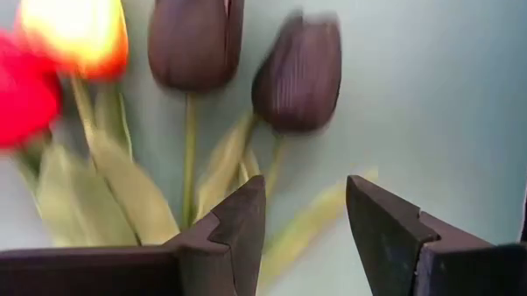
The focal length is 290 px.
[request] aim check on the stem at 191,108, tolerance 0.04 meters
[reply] no
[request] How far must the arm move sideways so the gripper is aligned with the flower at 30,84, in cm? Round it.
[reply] Should be 10 centimeters left.
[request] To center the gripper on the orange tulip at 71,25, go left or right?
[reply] Left!
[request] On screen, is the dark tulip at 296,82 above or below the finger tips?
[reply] In the photo, the dark tulip at 296,82 is above the finger tips.
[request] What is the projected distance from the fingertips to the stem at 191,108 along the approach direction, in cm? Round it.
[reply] About 2 centimeters, forward only.
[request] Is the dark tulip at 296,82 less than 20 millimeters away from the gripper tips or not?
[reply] no
